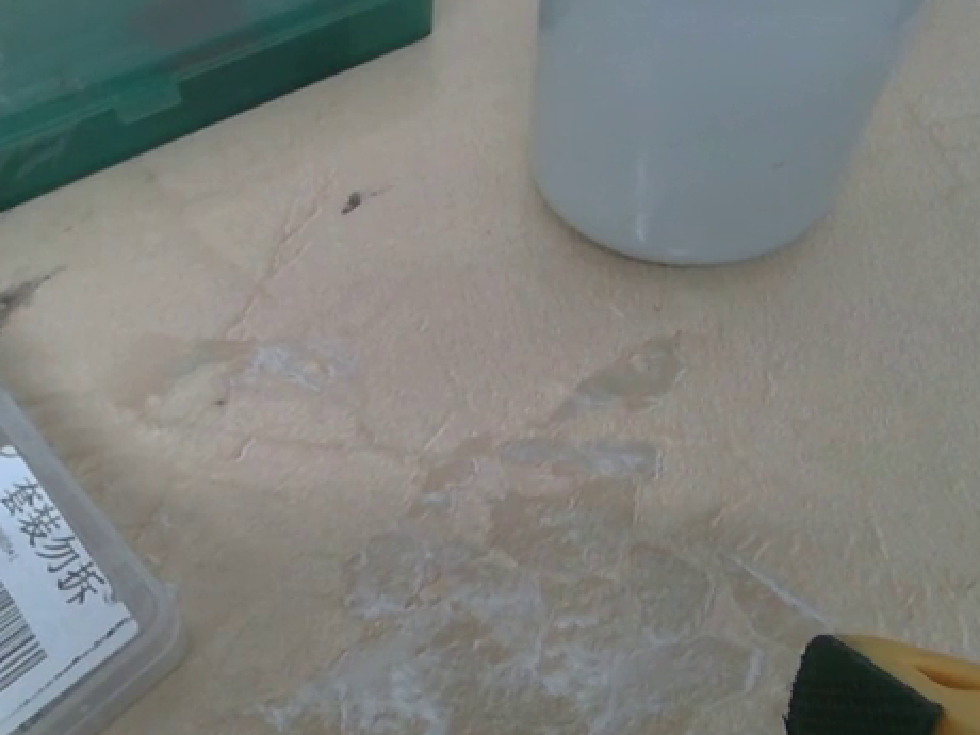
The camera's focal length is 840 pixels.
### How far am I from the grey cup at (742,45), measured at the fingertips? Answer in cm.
roughly 13.3 centimetres

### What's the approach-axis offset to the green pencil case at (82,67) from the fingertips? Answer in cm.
That'd be 17.6 centimetres.

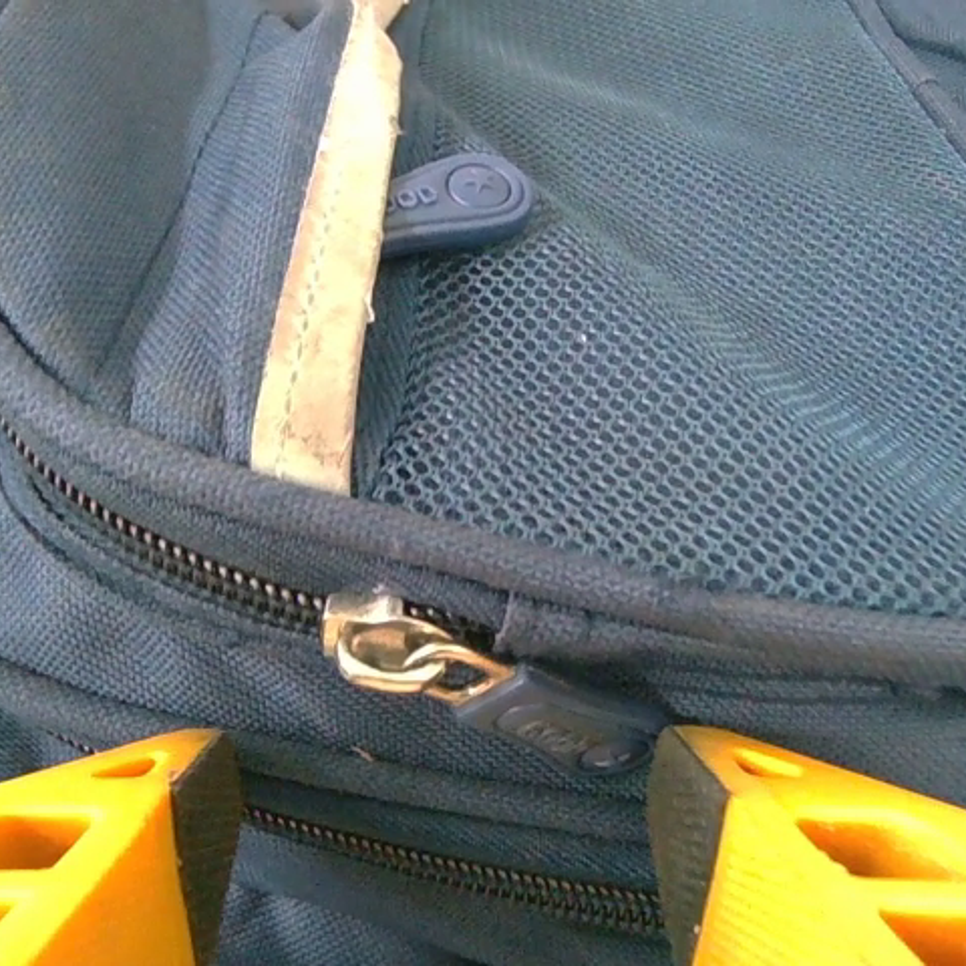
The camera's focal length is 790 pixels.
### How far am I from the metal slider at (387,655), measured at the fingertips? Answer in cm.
roughly 2.2 centimetres

